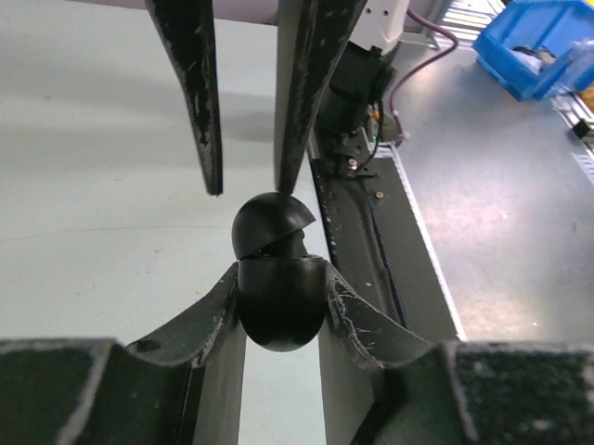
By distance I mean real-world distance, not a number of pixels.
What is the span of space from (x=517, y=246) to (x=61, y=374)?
57.7 cm

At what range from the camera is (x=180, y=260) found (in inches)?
16.09

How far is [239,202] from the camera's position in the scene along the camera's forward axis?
46.8 centimetres

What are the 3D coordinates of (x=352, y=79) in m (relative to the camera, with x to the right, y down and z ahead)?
(0.065, -0.170, 0.475)

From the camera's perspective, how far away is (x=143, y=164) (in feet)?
1.532

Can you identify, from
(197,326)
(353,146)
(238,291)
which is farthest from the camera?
(353,146)

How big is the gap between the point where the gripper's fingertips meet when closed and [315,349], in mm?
261

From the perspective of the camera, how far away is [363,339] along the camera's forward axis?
3.11 inches

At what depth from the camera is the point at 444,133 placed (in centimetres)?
62.6

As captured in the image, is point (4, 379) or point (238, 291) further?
point (238, 291)

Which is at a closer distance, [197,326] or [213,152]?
[197,326]

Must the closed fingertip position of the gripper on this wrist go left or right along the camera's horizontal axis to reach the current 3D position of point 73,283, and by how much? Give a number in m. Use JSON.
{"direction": "left", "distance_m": 0.206}

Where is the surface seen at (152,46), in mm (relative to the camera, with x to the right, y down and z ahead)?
(-218, -266, 596)

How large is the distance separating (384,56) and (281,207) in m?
0.387

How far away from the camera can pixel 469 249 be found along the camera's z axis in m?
0.499

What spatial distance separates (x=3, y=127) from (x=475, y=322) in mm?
581

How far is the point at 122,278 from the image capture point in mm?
384

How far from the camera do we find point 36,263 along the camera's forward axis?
37.3 cm

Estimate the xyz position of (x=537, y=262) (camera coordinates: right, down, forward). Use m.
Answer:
(0.307, 0.051, 0.513)

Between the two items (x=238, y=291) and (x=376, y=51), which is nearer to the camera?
(x=238, y=291)

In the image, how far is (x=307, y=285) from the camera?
110 mm

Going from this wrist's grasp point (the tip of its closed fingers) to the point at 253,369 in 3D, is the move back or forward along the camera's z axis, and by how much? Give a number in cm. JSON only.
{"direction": "forward", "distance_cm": 21.4}

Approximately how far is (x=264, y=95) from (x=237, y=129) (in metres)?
0.086

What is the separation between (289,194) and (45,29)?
62.4cm

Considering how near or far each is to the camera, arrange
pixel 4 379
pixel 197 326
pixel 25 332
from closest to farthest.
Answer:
pixel 4 379 → pixel 197 326 → pixel 25 332

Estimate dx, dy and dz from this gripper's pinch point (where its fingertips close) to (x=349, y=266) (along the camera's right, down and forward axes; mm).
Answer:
(62, 30, 298)

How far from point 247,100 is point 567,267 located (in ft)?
1.593
